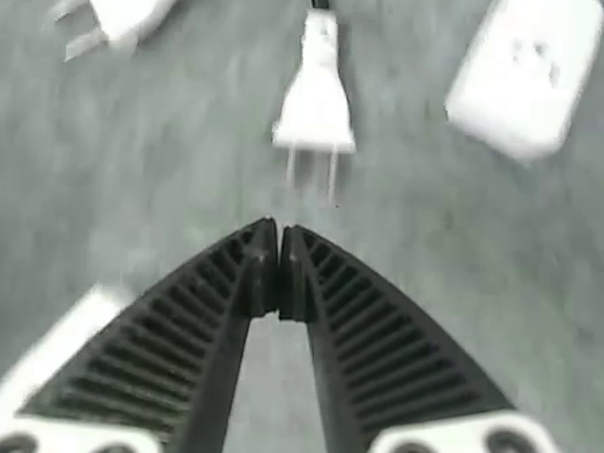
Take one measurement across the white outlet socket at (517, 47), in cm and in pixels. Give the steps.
Real span ≈ 3.3 cm
Edge pixels: (479, 30), (587, 79)
Apparent span = √((587 − 479)² + (79 − 30)²) = 119 px
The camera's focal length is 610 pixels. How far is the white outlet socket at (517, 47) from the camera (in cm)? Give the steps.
Depth = focal length × real span / apparent span = 610 × 3.3 / 119 = 16.9 cm
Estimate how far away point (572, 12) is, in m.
0.175
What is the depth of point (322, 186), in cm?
18.9
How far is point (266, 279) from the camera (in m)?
0.116
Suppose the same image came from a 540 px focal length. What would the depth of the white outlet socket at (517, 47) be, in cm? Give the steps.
Depth = focal length × real span / apparent span = 540 × 3.3 / 119 = 15.0 cm
